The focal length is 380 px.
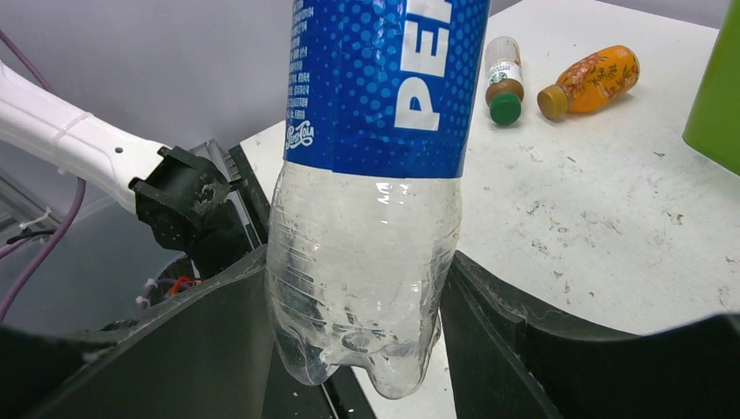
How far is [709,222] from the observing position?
0.364 meters

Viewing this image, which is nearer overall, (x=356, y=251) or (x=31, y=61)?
(x=356, y=251)

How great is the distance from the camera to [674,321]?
313 millimetres

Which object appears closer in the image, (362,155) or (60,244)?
(362,155)

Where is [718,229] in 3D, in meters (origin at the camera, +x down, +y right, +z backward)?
(0.019, 0.334, -0.356)

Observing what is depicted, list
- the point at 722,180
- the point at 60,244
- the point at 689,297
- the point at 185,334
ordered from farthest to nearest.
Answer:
the point at 60,244 → the point at 722,180 → the point at 689,297 → the point at 185,334

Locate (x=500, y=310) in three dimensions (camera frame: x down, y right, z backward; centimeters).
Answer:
(2.3, 3.0, -8.4)

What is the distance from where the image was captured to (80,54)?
52.3 cm

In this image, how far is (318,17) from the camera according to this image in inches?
3.48

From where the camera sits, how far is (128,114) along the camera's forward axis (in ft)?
1.958

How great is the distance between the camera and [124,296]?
482mm

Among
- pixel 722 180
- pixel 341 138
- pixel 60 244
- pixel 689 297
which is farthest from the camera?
pixel 60 244

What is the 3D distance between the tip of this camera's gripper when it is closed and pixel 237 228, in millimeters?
376

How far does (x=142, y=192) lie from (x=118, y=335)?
339 mm

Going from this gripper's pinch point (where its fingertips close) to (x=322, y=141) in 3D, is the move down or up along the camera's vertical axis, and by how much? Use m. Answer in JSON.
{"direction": "up", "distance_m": 0.035}

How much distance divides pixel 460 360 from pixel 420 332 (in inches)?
0.67

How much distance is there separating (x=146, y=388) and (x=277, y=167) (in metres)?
0.553

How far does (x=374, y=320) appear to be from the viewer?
104 millimetres

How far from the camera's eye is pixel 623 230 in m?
0.380

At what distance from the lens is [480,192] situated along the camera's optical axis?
0.459m

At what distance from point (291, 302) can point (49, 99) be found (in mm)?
397

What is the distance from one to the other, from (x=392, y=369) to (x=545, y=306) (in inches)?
1.86

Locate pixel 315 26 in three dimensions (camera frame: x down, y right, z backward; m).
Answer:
(-0.043, -0.012, -0.089)

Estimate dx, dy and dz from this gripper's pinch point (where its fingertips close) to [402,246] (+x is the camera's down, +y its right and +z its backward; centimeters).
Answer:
(-0.8, 1.2, 4.9)

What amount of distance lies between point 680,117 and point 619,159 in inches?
4.17

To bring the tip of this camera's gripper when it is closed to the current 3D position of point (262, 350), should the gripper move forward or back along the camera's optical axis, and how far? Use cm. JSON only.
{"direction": "back", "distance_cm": 3.1}

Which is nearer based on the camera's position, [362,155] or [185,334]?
[185,334]
